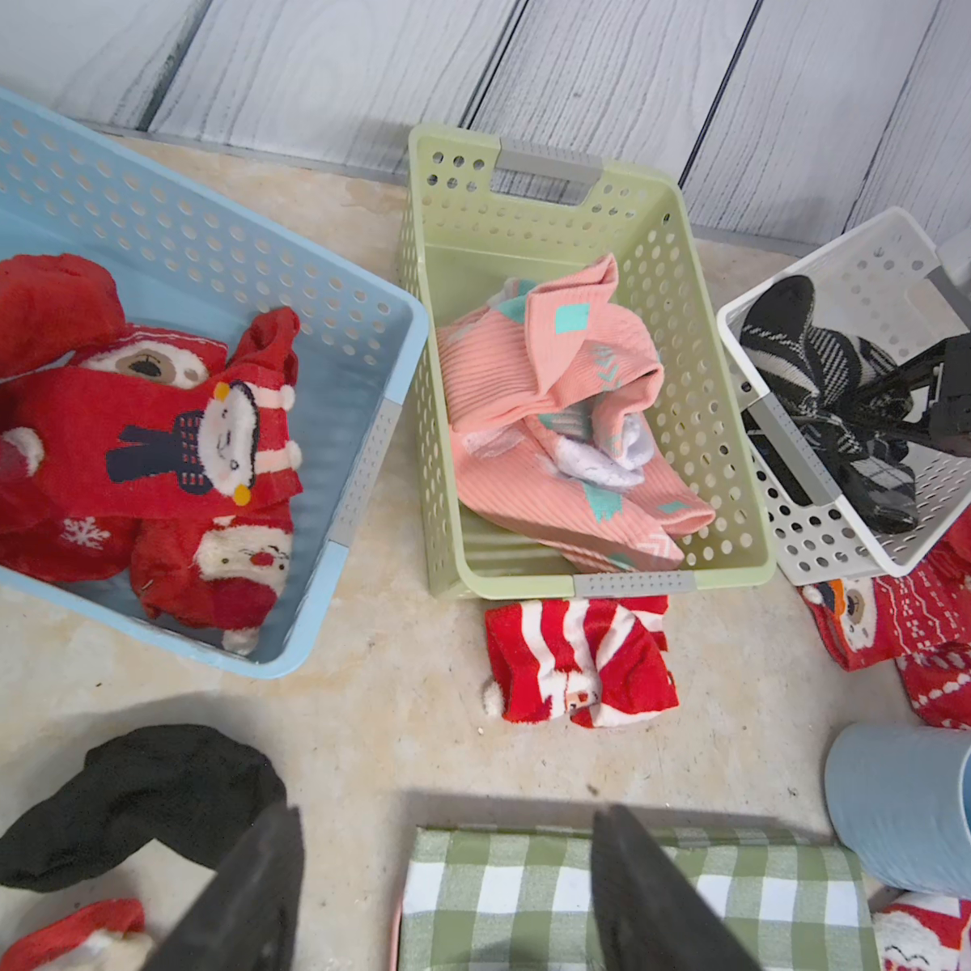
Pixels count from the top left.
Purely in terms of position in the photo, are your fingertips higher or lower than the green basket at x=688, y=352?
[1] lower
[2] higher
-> [1]
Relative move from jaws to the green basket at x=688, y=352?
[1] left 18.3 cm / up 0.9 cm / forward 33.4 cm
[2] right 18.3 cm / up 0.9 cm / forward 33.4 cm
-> [2]
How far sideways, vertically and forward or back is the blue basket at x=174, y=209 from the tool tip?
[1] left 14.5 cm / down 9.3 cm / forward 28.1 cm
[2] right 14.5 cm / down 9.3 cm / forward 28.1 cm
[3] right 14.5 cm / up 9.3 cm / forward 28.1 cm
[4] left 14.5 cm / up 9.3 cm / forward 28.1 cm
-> [4]
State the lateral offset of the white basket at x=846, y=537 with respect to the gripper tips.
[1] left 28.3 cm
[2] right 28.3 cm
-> [2]
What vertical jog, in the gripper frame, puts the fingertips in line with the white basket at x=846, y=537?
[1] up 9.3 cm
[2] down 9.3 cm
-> [2]
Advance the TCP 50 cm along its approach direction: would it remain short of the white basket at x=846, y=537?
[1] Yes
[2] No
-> [2]
